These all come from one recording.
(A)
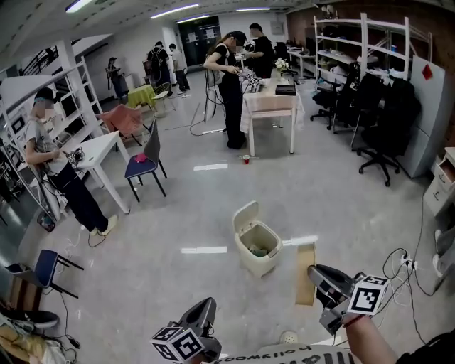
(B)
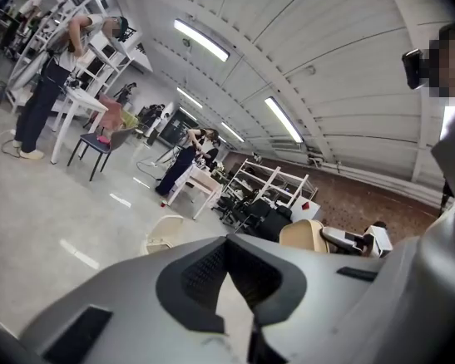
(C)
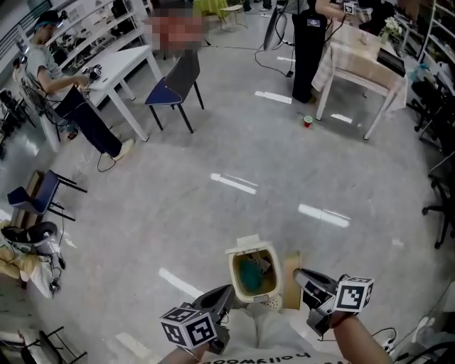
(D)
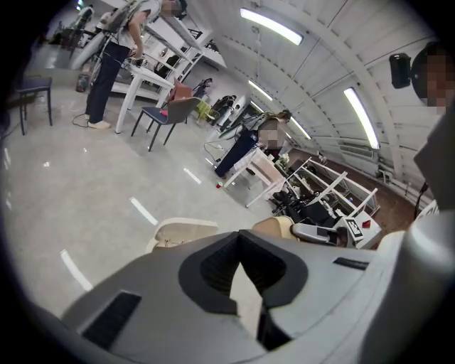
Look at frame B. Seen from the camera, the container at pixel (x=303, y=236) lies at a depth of 0.24 meters.
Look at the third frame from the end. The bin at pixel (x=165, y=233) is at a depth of 0.67 meters.
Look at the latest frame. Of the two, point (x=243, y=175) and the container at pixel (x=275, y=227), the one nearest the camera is the container at pixel (x=275, y=227).
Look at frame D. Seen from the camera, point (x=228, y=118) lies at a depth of 4.39 meters.
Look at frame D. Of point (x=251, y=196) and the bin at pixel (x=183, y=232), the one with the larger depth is point (x=251, y=196).
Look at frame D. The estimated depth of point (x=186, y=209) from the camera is 0.93 meters.
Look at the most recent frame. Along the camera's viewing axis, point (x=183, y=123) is 2.47 meters out.
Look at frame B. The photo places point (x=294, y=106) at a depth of 1.89 meters.
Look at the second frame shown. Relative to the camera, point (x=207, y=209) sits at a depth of 2.90 meters.
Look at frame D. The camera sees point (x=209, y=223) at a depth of 0.29 meters.
